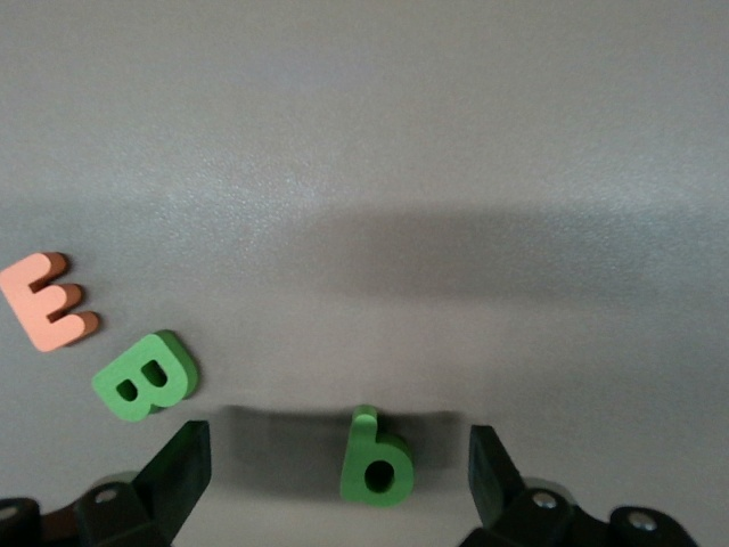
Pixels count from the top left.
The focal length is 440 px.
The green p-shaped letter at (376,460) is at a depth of 16.0 cm.
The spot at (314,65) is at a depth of 14.6 cm.
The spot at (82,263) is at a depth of 15.6 cm.
